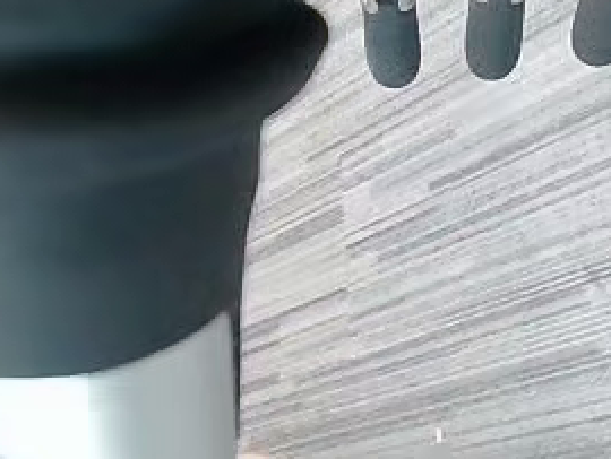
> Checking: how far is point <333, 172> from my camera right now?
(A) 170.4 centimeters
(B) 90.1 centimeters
(B) 90.1 centimeters
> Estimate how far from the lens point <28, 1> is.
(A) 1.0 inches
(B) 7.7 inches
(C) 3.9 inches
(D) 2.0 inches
(D) 2.0 inches
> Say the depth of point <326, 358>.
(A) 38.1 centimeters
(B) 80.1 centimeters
(B) 80.1 centimeters
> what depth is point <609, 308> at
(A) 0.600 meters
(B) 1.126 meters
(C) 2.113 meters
(A) 0.600 meters
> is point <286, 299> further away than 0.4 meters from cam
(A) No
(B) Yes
(B) Yes
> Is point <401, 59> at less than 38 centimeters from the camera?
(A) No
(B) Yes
(B) Yes
